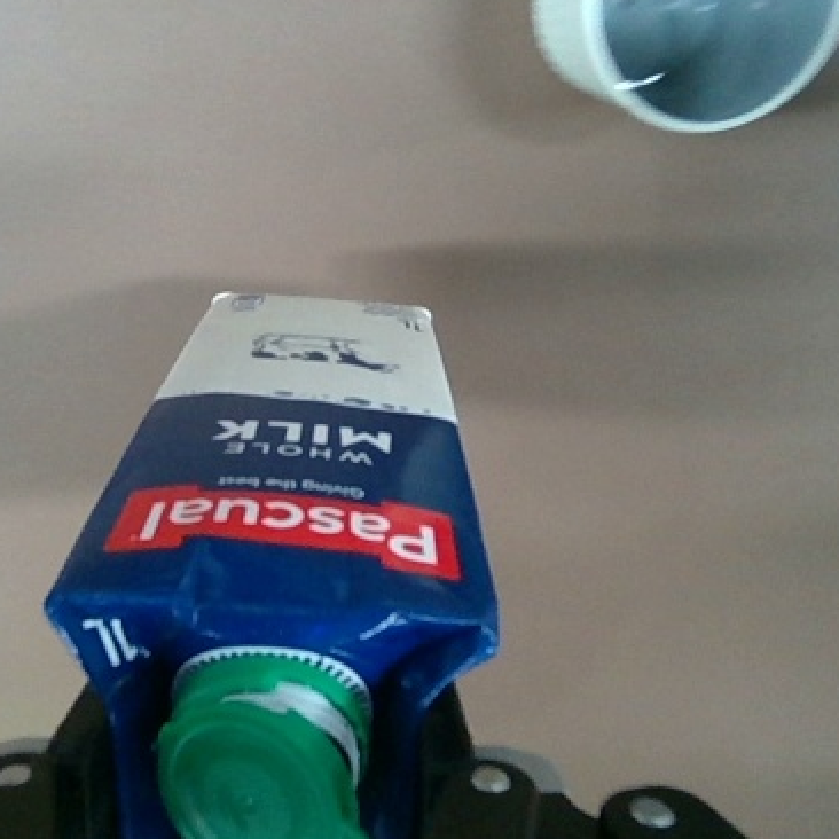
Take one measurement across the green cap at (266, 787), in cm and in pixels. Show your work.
Real size ≈ 2.7 cm
Edge pixels: (164, 793), (357, 782)
Size in the image = √((357 - 164)² + (793 - 782)²) = 193 px
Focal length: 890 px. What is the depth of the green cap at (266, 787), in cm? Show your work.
Distance from the camera = focal length · real size / size in the image = 890 · 2.7 / 193 = 12.5 cm
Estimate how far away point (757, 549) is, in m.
0.466
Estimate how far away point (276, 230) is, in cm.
40.0
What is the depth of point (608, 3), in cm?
35.8
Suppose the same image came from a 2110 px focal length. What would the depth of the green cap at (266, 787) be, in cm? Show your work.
Distance from the camera = focal length · real size / size in the image = 2110 · 2.7 / 193 = 29.5 cm
